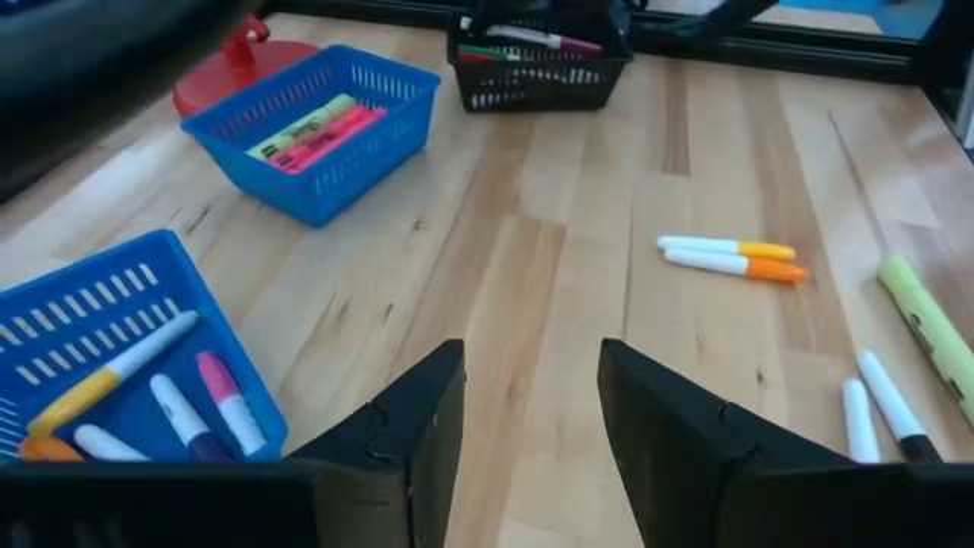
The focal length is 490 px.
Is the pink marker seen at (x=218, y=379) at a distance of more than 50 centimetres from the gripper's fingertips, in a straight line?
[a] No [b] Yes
a
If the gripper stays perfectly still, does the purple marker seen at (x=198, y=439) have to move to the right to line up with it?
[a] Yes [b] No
a
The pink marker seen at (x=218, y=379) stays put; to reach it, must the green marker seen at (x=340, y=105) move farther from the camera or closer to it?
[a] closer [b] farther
a
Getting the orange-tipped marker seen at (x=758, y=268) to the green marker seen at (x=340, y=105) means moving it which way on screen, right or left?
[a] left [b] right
a
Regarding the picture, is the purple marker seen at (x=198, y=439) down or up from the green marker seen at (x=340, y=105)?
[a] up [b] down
b
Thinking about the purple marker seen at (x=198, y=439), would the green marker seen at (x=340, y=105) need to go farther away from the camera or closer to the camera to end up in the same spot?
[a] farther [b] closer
b
